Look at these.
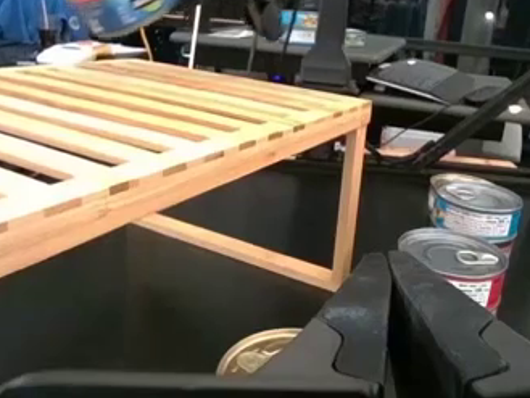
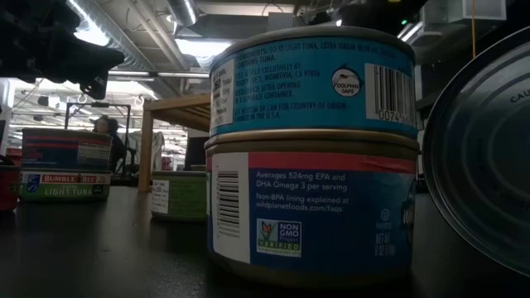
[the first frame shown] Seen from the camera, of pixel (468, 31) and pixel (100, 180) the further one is pixel (468, 31).
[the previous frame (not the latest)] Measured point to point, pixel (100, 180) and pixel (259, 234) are three hundred seventy-nine millimetres apart.
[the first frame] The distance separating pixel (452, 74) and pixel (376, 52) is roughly one hundred forty millimetres.
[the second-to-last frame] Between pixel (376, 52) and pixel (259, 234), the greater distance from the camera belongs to pixel (376, 52).
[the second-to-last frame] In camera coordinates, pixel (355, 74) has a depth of eight hundred forty-six millimetres.
